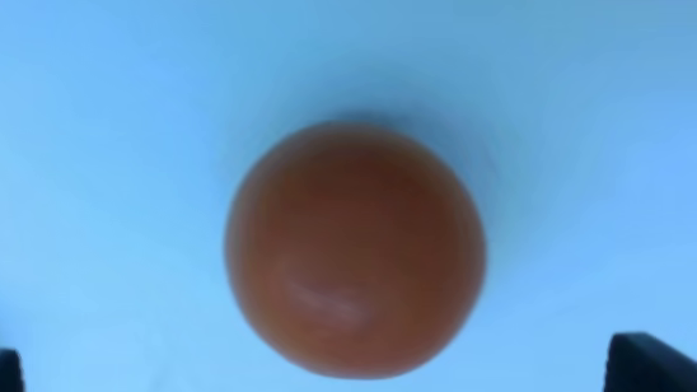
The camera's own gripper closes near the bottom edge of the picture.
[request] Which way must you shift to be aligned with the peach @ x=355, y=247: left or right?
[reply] right
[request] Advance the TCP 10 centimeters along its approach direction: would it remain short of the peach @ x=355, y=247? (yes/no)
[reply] no
